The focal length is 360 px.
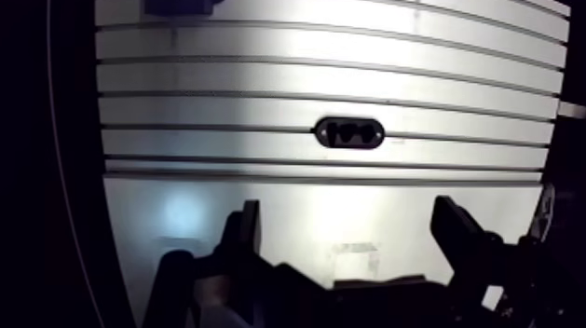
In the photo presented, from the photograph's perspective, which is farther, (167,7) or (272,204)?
(272,204)

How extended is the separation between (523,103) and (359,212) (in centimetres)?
35.2

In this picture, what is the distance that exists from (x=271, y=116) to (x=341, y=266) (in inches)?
11.45

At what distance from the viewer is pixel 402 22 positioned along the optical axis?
1.540ft

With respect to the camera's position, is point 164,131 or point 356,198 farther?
point 356,198

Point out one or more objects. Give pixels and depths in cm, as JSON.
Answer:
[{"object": "black oval holder", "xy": [350, 132], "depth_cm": 50.4}, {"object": "smooth plate", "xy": [293, 211], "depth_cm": 55.6}, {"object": "aluminium table", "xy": [264, 79], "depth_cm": 48.8}]

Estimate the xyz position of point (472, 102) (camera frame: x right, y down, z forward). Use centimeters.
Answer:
(29.1, -10.0, 52.0)

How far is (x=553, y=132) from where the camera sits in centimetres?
55.7

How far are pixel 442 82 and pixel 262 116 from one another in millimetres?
280

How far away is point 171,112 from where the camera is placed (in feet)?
1.621

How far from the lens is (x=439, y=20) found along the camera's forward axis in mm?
470

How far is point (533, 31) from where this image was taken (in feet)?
1.579

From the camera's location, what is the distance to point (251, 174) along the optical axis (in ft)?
1.768

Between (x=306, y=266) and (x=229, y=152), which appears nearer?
(x=229, y=152)

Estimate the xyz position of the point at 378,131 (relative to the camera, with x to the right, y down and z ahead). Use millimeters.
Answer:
(125, -47, 513)

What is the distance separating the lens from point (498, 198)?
1.899 ft

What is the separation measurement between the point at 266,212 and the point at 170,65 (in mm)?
266

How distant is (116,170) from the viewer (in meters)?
0.519
